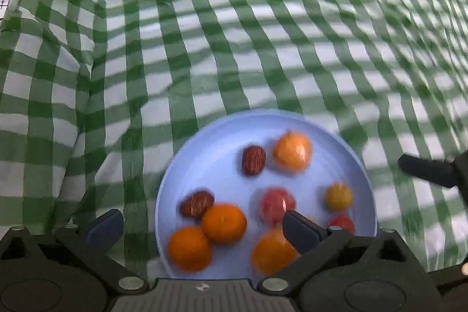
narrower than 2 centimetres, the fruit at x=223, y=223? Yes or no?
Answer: No.
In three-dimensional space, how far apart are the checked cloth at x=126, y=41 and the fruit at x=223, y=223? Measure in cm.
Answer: 30.7 centimetres.
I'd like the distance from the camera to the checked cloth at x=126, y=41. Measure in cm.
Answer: 34.1 centimetres.
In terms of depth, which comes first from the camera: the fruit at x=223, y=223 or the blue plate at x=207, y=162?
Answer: The fruit.
